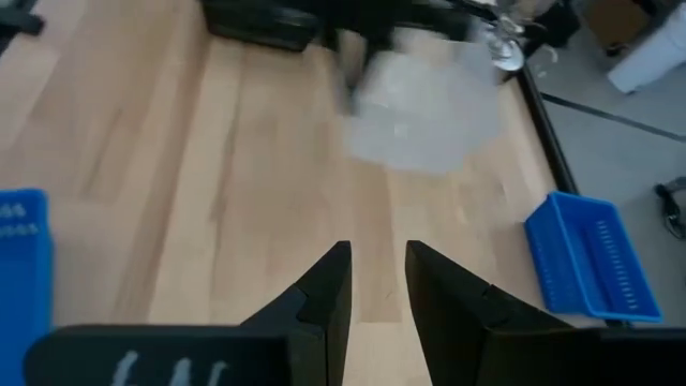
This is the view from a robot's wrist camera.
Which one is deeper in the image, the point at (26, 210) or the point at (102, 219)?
point at (102, 219)
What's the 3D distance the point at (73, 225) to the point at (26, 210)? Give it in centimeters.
4.3
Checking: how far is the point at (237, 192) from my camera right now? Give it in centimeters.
36.1
